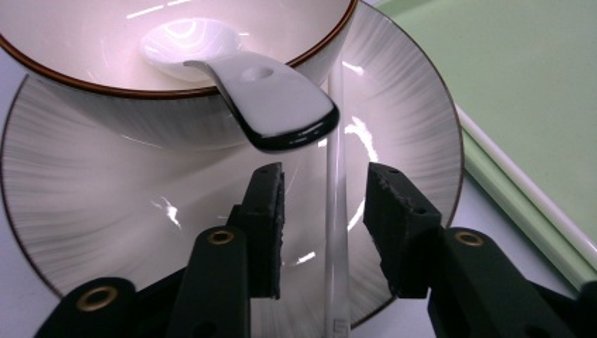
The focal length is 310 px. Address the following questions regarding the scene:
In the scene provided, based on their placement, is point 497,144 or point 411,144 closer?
point 411,144

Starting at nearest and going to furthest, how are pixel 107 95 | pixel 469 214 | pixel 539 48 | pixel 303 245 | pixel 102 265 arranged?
pixel 107 95, pixel 102 265, pixel 303 245, pixel 469 214, pixel 539 48

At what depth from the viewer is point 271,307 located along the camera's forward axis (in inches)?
4.35

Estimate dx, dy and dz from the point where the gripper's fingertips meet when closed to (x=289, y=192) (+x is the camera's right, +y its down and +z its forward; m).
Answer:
(-0.014, 0.003, 0.027)

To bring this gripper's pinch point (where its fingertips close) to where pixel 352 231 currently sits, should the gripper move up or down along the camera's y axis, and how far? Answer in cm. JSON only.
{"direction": "down", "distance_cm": 2.0}

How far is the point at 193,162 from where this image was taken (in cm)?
14.0

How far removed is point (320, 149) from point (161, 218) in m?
0.08

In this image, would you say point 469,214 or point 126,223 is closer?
point 126,223

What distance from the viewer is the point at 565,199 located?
0.16m

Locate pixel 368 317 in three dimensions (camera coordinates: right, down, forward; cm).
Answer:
(2.1, 4.6, 9.4)

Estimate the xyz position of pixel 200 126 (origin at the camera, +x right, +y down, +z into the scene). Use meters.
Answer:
(-0.027, -0.012, 0.085)

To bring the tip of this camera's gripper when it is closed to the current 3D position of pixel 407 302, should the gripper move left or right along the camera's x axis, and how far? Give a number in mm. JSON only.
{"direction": "right", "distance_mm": 38}

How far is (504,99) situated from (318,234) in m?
0.15

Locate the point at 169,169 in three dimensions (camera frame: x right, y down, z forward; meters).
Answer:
(-0.058, 0.000, 0.137)

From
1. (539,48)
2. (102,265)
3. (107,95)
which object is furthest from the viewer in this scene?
(539,48)

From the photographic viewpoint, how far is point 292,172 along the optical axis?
144mm

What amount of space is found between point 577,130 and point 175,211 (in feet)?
0.75

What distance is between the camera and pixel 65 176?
0.12 meters

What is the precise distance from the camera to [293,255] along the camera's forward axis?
12.7 centimetres

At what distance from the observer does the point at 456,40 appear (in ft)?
0.67

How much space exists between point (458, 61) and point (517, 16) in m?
0.08

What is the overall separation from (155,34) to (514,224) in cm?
19.5

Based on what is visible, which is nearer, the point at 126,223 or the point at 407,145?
the point at 126,223

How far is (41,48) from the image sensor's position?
0.322ft

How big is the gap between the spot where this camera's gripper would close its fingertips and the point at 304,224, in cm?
2.7

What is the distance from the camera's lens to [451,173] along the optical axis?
0.12m

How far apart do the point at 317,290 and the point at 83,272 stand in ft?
0.27
